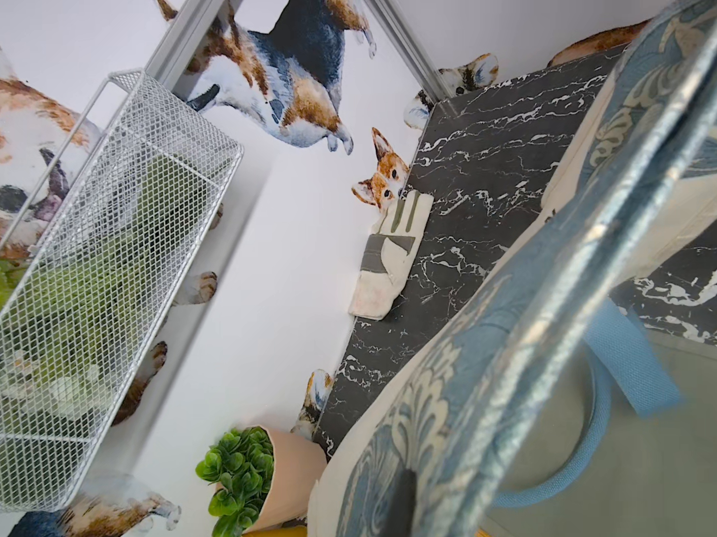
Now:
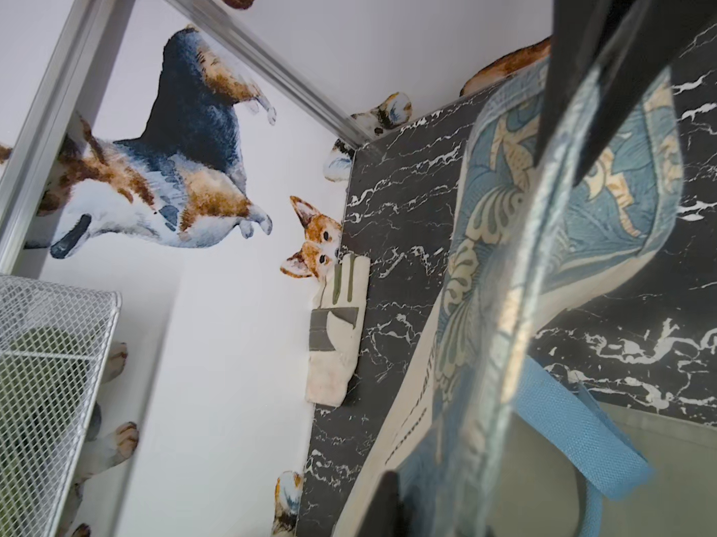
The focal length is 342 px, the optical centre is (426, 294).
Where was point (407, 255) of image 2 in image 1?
[471, 197]
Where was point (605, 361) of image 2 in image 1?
[650, 300]
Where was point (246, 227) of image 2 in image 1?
[332, 141]
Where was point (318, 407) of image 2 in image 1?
[359, 320]
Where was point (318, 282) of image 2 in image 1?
[379, 212]
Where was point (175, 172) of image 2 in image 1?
[288, 73]
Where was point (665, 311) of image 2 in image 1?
[716, 262]
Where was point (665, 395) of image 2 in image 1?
[702, 333]
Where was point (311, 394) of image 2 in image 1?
[355, 307]
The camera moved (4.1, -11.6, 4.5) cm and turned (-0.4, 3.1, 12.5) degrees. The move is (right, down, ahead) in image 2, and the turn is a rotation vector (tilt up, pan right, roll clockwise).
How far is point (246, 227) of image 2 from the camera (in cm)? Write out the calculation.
In image 1: (332, 141)
Lens distortion: small, but non-square pixels can throw off triangulation
Depth ~ 57.2 cm
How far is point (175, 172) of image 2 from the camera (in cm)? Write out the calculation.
In image 1: (288, 73)
Lens distortion: small, but non-square pixels can throw off triangulation
Depth ~ 49.8 cm
